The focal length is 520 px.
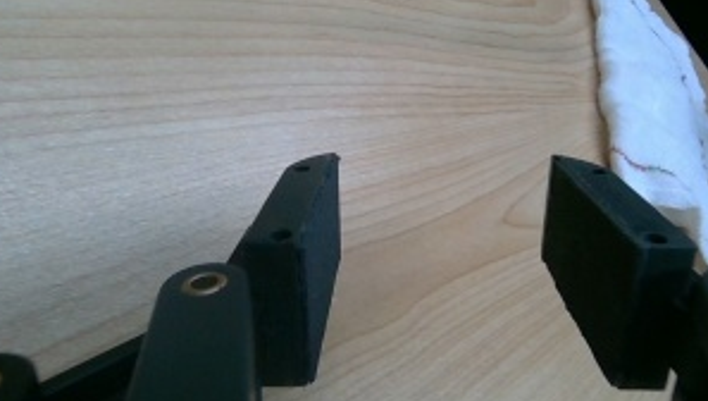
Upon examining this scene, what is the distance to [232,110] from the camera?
5.84 inches

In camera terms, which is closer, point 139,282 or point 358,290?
point 139,282

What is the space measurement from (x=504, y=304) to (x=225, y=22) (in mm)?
130

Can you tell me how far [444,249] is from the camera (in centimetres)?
17.2

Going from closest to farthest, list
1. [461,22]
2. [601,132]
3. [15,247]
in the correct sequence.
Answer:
1. [15,247]
2. [461,22]
3. [601,132]

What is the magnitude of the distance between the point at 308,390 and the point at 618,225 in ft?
0.271

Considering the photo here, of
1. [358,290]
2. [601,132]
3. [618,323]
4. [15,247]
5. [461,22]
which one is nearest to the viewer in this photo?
[618,323]

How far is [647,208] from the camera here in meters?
0.077

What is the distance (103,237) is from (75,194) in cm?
1.1

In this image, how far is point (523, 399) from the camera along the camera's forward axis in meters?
0.163

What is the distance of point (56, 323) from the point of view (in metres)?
0.104

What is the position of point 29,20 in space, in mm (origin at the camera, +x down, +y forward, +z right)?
(-43, 126, -77)

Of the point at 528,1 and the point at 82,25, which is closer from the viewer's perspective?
the point at 82,25

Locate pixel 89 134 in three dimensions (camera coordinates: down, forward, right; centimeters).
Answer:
(-1.5, 12.3, -6.1)

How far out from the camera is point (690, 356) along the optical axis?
6.7cm

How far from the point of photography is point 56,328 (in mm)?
104

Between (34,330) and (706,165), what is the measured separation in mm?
370

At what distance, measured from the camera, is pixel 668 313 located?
0.231 ft

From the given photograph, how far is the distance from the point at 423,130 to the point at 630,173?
0.444 ft

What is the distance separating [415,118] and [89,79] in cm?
11.0

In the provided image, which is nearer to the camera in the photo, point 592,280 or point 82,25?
point 592,280

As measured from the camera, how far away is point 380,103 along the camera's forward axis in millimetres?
186

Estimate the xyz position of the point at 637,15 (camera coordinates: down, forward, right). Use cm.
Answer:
(-14.9, 39.1, 22.9)
